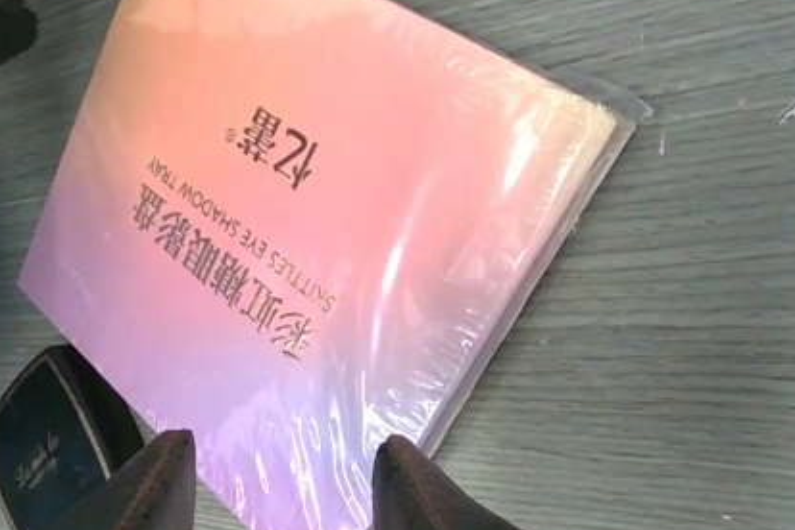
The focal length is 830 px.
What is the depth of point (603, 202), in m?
0.193
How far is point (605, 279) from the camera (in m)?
0.193
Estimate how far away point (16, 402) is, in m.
0.309
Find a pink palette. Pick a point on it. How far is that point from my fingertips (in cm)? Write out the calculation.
Where the fingertips would meet: at (278, 451), depth ~ 14.9 cm
Pink palette: at (331, 175), depth ~ 22.5 cm
Ahead = object depth - fingertip depth = 22.5 - 14.9 = 7.6 cm
Right of the fingertips ~ 1.3 cm
Down from the fingertips ~ -6.5 cm
Total distance = sqrt(ahead**2 + right**2 + down**2) = sqrt(7.6**2 + 1.3**2 + (-6.5)**2) = 10.1 cm
